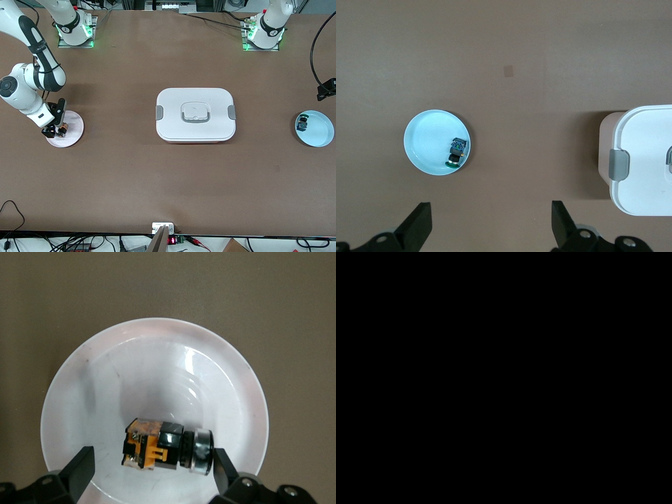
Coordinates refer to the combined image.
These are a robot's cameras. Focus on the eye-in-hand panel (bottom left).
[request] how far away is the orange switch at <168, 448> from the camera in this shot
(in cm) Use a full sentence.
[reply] From the lens, the orange switch at <168, 448> is about 14.2 cm away.
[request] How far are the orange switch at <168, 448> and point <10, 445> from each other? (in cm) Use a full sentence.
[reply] The orange switch at <168, 448> and point <10, 445> are 14.3 cm apart.
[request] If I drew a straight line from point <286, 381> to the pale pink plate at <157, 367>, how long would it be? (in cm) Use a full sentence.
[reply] The direct distance between point <286, 381> and the pale pink plate at <157, 367> works out to 12.0 cm.
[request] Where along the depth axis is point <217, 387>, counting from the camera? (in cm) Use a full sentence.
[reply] Point <217, 387> has a depth from the camera of 17.7 cm.
